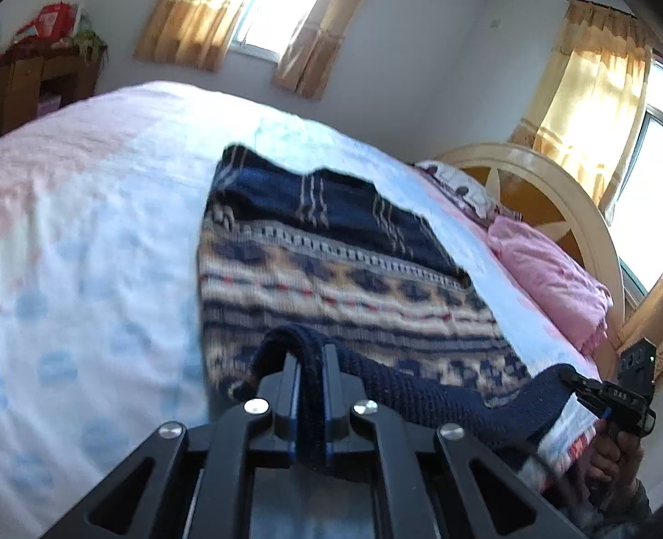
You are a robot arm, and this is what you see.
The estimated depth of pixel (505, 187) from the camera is 132.0 centimeters.
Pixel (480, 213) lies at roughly 111.3 centimeters from the camera.
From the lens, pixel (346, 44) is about 168.3 centimeters away.
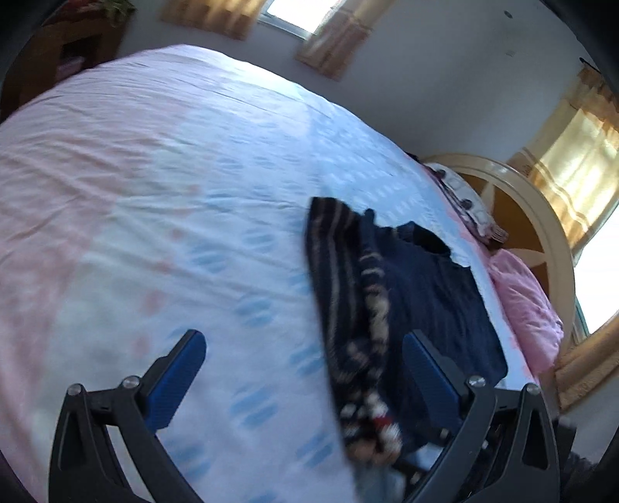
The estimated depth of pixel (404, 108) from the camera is 170.9 centimeters.
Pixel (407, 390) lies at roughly 16.1 centimeters from the camera.
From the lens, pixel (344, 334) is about 17.8 centimeters away.
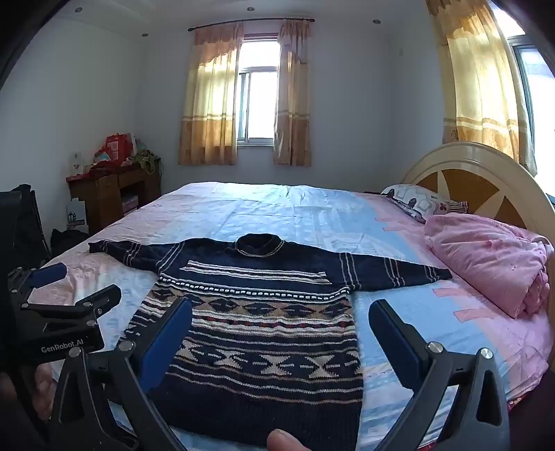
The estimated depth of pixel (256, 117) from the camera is 215.7 centimeters.
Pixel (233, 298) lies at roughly 44.1 centimeters from the camera.
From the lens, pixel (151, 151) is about 226.1 centimeters away.
